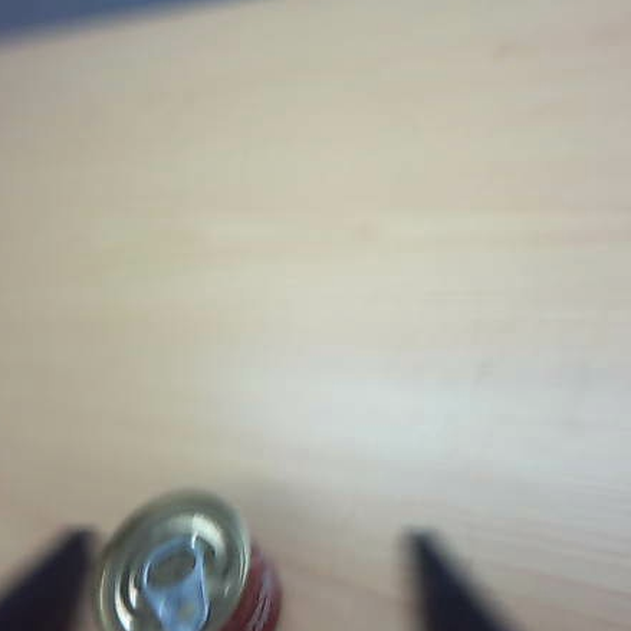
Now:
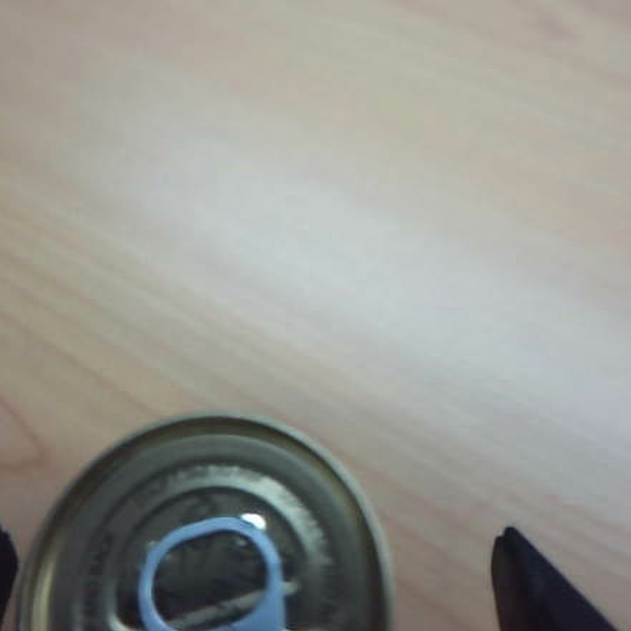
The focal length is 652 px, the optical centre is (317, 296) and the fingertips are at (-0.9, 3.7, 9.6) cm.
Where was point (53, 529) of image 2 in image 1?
[108, 551]
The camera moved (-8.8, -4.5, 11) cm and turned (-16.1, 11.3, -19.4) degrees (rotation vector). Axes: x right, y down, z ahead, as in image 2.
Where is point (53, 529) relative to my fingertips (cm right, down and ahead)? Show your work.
In image 1: (108, 551)
Lens distortion: small
With the camera's turn undone = (108, 551) rotated by (16.1, -11.3, 19.4) degrees = (-75, 266)
Shift in y = 266 − 529 = -263 px
Pixels from centre = 266 − 296 = -30 px
Depth = (focal length × move down − pixels from centre × move ahead) ÷ shift = (652 × (-4.5) − (-30) × 11) ÷ (-263) = (-2934 − (-330)) ÷ (-263) = -2604 ÷ (-263) = 9.9 cm
Right of the camera = (x − centre x) × depth ÷ focal length = (53 − 317) × 9.9 ÷ 652 = -4.0 cm
Down from the camera = (y − centre y) × depth ÷ focal length = (529 − 296) × 9.9 ÷ 652 = 3.5 cm
From the fingertips = (right, down, depth) − fingertips = (-4.0, 3.5, 9.9) − (-0.9, 3.7, 9.6) = (-3.1, -0.2, 0.3) cm
Between the fingers? maybe
